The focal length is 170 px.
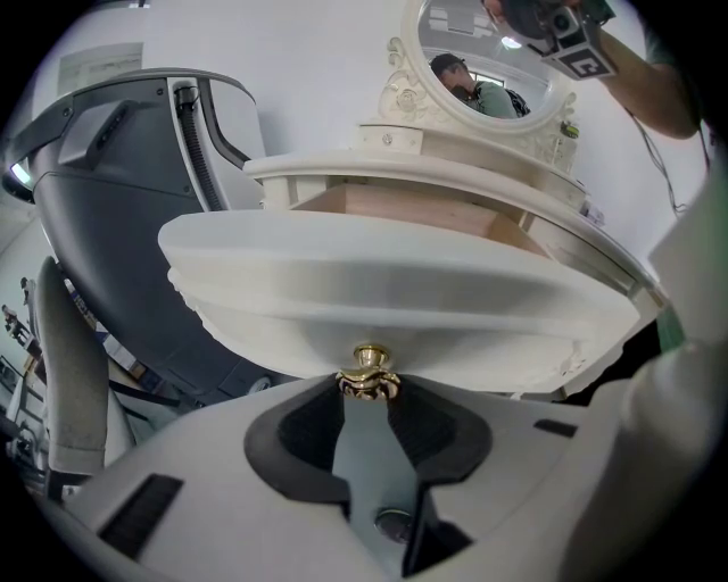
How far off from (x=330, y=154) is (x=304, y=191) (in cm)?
11.3

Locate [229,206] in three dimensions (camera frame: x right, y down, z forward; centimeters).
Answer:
(-34.4, -21.8, 34.6)

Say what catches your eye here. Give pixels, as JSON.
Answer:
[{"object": "oval mirror", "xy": [488, 68]}, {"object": "brass knob", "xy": [367, 372]}]

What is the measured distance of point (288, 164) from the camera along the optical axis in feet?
0.702

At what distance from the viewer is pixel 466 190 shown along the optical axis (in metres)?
0.186

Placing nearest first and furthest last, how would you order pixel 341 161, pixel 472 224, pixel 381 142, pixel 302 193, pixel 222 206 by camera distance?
1. pixel 341 161
2. pixel 472 224
3. pixel 302 193
4. pixel 222 206
5. pixel 381 142

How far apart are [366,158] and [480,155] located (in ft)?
1.506

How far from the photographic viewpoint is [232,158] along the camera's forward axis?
30.8 cm

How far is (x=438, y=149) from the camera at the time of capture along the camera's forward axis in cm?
39.1

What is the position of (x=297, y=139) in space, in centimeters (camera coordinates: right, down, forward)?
(-25.9, -59.7, 51.6)

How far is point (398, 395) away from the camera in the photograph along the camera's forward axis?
8.5 cm

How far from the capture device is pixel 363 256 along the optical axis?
0.206 feet

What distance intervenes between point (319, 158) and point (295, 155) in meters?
0.046

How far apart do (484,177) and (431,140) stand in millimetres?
342

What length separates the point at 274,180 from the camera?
0.833ft

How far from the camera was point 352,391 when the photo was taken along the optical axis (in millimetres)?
83

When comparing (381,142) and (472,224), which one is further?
(381,142)

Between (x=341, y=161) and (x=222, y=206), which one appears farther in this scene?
(x=222, y=206)
